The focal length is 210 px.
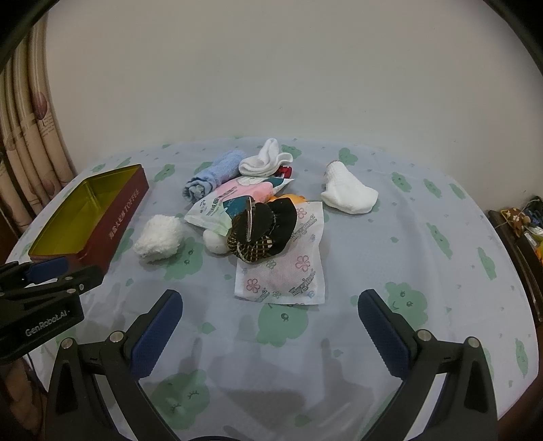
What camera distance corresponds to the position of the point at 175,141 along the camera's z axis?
45.2 cm

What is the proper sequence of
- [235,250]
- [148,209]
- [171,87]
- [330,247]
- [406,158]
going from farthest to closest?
[406,158] → [171,87] → [148,209] → [330,247] → [235,250]

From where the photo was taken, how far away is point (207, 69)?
0.332m

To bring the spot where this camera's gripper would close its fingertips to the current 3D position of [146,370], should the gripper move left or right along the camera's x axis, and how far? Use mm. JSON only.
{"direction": "left", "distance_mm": 50}

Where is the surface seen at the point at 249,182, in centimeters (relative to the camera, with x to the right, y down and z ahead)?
(-2.7, -5.6, 25.0)

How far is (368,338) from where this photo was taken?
0.470ft

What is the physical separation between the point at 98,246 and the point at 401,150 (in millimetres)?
587

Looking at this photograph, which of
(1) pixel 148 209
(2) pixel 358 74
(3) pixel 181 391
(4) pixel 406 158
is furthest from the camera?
(4) pixel 406 158

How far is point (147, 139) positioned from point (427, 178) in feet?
2.220

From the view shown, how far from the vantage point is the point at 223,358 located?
0.447 feet

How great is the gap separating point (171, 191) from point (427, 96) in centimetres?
56.6

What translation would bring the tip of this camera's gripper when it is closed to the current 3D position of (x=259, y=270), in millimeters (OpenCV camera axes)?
(-12, -2, 40)

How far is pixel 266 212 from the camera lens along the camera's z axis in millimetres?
172

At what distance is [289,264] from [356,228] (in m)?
0.119

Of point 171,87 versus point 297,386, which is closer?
point 297,386

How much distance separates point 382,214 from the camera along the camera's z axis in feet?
0.850

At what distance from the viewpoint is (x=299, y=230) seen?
173 millimetres

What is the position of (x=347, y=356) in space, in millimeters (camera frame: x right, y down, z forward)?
(59, 100, 134)

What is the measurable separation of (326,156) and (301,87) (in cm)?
15.9

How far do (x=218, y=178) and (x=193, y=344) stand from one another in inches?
7.43

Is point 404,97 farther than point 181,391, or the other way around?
point 404,97

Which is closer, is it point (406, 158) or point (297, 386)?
point (297, 386)

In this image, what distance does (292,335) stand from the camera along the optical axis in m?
0.150

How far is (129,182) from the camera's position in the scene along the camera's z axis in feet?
0.834

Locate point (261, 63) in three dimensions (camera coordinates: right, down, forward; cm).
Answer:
(-2.3, -33.3, 32.4)

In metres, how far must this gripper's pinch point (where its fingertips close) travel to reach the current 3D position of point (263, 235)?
0.047

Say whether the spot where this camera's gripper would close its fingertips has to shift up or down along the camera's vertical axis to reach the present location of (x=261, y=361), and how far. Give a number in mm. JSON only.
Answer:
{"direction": "down", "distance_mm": 64}
